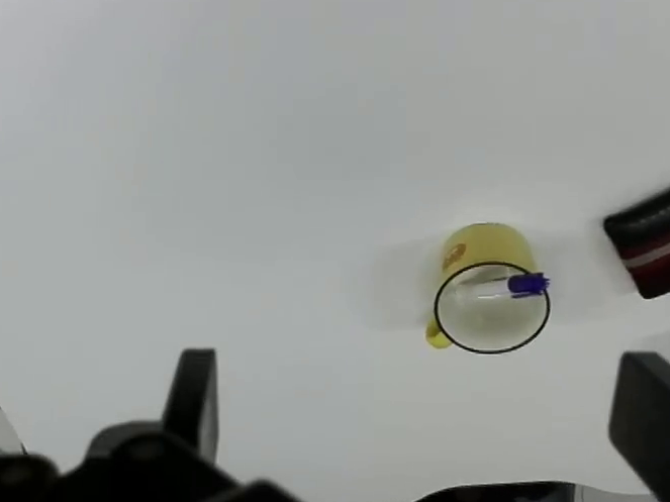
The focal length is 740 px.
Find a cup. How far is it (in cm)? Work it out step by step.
Location: (494, 326)
Edges: (481, 353), (507, 225)
Size in pixels = √((507 − 481)² + (353 − 225)²) = 131 px
Real size ≈ 12.0 cm
Depth = focal length × real size ÷ size in pixels = 740 × 12.0 ÷ 131 = 67.8 cm
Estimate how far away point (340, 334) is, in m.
0.794
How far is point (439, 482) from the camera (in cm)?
88.9
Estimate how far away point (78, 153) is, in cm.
72.6
